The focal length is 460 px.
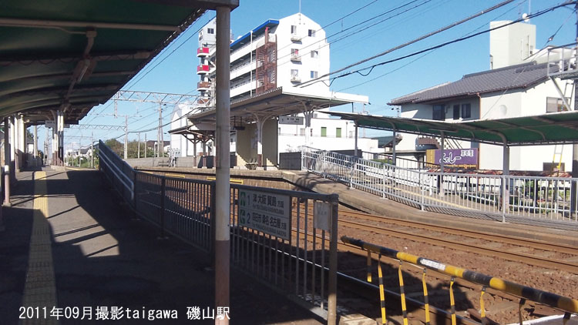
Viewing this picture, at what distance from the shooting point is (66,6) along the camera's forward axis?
5.89 meters

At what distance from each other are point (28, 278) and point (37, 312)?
1546 mm

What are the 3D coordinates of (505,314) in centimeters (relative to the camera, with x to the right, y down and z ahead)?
(263, 185, 561)

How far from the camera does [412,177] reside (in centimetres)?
1638

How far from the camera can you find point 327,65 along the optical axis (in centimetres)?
7300

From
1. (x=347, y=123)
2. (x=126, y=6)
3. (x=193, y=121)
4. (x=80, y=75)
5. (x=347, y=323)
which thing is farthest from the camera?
(x=347, y=123)

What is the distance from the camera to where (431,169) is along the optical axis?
26.4 metres

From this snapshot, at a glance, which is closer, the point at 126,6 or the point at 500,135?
the point at 126,6

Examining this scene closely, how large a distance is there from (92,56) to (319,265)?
5.95m

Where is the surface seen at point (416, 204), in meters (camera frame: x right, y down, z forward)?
(4.40, 1.45, 15.92)

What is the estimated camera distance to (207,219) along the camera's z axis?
25.0 ft

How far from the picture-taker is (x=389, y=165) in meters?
17.7

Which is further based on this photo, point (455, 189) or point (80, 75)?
point (455, 189)

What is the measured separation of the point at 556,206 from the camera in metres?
12.4

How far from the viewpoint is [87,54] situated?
8297mm

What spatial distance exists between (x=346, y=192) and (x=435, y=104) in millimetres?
27308

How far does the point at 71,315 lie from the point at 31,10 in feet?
12.3

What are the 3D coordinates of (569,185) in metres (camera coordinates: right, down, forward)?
(7.69, 0.64, 12.64)

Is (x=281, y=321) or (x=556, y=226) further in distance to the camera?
(x=556, y=226)

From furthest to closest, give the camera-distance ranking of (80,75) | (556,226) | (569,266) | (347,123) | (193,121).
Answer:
(347,123) → (193,121) → (556,226) → (80,75) → (569,266)

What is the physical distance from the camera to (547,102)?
35.7 metres

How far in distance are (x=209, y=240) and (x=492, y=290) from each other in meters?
4.31

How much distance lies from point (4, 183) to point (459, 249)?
13199mm
